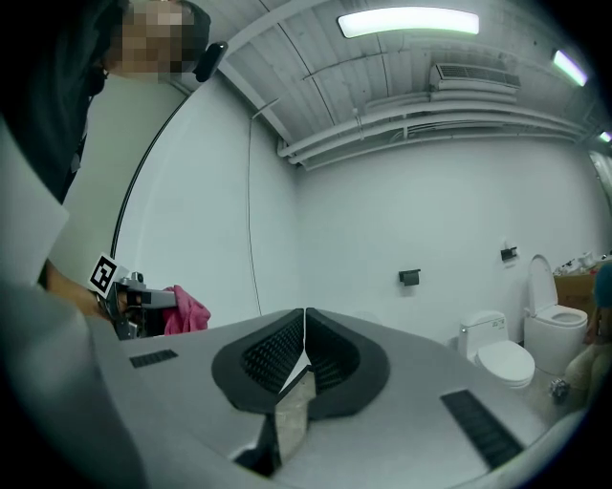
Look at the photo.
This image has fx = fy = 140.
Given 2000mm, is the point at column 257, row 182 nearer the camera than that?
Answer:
Yes.
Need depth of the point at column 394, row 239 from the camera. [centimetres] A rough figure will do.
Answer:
127
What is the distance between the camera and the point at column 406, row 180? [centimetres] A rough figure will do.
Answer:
129
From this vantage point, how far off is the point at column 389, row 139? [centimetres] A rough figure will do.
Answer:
136
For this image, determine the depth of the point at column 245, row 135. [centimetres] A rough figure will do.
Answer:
113
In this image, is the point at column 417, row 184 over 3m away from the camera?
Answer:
No.
